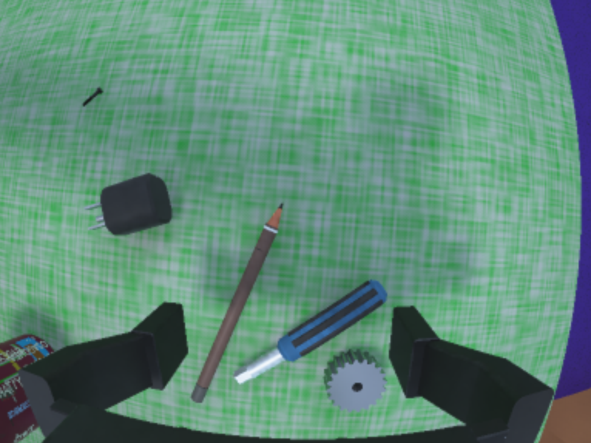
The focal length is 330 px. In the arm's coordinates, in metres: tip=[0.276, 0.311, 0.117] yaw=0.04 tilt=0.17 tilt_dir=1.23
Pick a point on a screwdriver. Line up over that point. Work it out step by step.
Screwdriver: pixel (318, 329)
Spot straight below the gripper: (286, 304)
Offset right in the picture ≈ 0.018 m
Offset up in the picture ≈ -0.011 m
Picture right, in the arm's axes = (cos(yaw), sin(yaw)) = (cos(0.04), sin(0.04)) = (0.999, 0.040)
Picture up, in the arm's axes = (-sin(yaw), cos(yaw)) = (-0.040, 0.999)
Move = offset right × picture right + offset up × picture up = 0.018 × (0.999, 0.040) + (-0.011) × (-0.040, 0.999) = (0.018, -0.010) m
New position = tip + move = (0.276, 0.311) + (0.018, -0.010) = (0.294, 0.301) m
Distance to move = √(0.018² + (-0.010)²) = 0.021 m
Lined up to begin with (within 0.02 m)? 0.021 ≥ 0.02, so no
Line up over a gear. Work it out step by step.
Gear: pixel (352, 374)
Spot straight below the gripper: (286, 304)
Offset right in the picture ≈ 0.037 m
Offset up in the picture ≈ -0.040 m
Picture right, in the arm's axes = (cos(yaw), sin(yaw)) = (cos(0.04), sin(0.04)) = (0.999, 0.040)
Picture up, in the arm's axes = (-sin(yaw), cos(yaw)) = (-0.040, 0.999)
Move = offset right × picture right + offset up × picture up = 0.037 × (0.999, 0.040) + (-0.040) × (-0.040, 0.999) = (0.039, -0.038) m
New position = tip + move = (0.276, 0.311) + (0.039, -0.038) = (0.315, 0.273) m
Distance to move = √(0.039² + (-0.038)²) = 0.054 m
Lined up to begin with (within 0.02 m)? 0.054 ≥ 0.02, so no
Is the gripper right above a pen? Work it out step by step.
Pen: pixel (236, 306)
Spot straight below the gripper: (286, 304)
Offset right in the picture ≈ -0.030 m
Offset up in the picture ≈ 0.000 m
Picture right, in the arm's axes = (cos(yaw), sin(yaw)) = (cos(0.04), sin(0.04)) = (0.999, 0.040)
Picture up, in the arm's axes = (-sin(yaw), cos(yaw)) = (-0.040, 0.999)
Move = offset right × picture right + offset up × picture up = -0.030 × (0.999, 0.040) + 0.000 × (-0.040, 0.999) = (-0.030, -0.001) m
New position = tip + move = (0.276, 0.311) + (-0.030, -0.001) = (0.246, 0.310) m
Distance to move = √((-0.030)² + (-0.001)²) = 0.030 m
Lined up (within 0.02 m)? 0.030 ≥ 0.02, so no
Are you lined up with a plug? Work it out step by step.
Plug: pixel (133, 206)
Spot straight below the gripper: (286, 304)
Offset right in the picture ≈ -0.085 m
Offset up in the picture ≈ 0.058 m
Picture right, in the arm's axes = (cos(yaw), sin(yaw)) = (cos(0.04), sin(0.04)) = (0.999, 0.040)
Picture up, in the arm's axes = (-sin(yaw), cos(yaw)) = (-0.040, 0.999)
Move = offset right × picture right + offset up × picture up = -0.085 × (0.999, 0.040) + 0.058 × (-0.040, 0.999) = (-0.087, 0.055) m
New position = tip + move = (0.276, 0.311) + (-0.087, 0.055) = (0.189, 0.366) m
Distance to move = √((-0.087)² + 0.055²) = 0.103 m
Lined up (within 0.02 m)? 0.103 ≥ 0.02, so no
